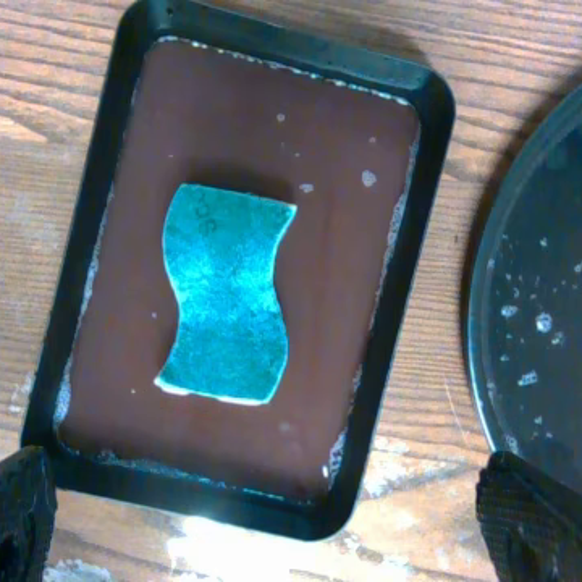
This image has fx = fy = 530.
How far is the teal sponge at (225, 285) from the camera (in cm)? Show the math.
Physical size ≈ 11.6 cm
Edges: (220, 400), (230, 191)
Size in pixels = √((230 − 220)² + (400 − 191)²) = 209 px
Distance from the camera = focal length × physical size ÷ size in pixels = 530 × 11.6 ÷ 209 = 29.4 cm
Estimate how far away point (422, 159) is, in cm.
31.7
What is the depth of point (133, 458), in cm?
31.9
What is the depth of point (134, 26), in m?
0.289
